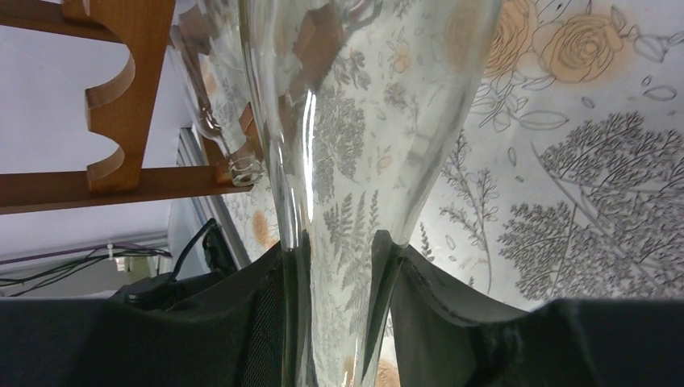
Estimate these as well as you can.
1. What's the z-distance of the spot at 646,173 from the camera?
about 12.9 centimetres
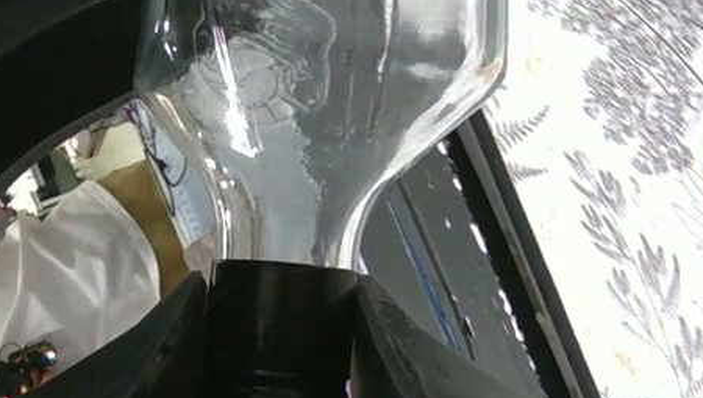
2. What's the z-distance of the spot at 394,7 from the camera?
about 11.7 centimetres
